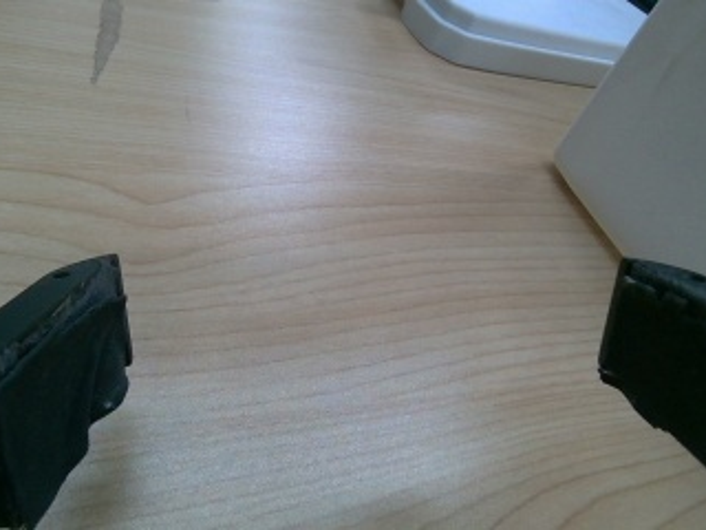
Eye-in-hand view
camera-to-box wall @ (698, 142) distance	17.7 cm
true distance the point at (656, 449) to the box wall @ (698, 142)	10.7 cm
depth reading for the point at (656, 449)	14.5 cm
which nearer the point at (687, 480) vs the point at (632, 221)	The point at (687, 480)
